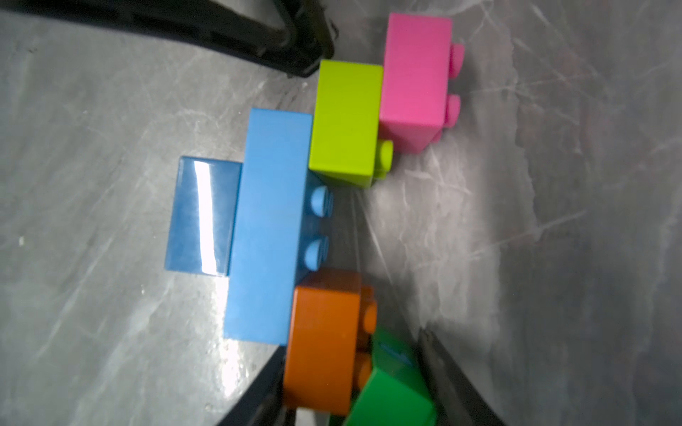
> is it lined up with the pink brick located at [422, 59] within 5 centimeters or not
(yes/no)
No
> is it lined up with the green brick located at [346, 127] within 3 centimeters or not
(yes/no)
No
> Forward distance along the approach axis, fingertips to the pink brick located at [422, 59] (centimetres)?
The pink brick located at [422, 59] is 2.0 centimeters ahead.
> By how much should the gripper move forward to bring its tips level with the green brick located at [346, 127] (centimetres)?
Close to 1.2 centimeters.
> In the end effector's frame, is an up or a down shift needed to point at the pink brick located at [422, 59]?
In the tool frame, the vertical direction toward the pink brick located at [422, 59] is up.
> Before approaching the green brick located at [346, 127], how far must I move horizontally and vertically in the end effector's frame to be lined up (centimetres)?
The sideways and vertical offset from the gripper's axis to the green brick located at [346, 127] is 0.2 centimeters left and 7.6 centimeters up.
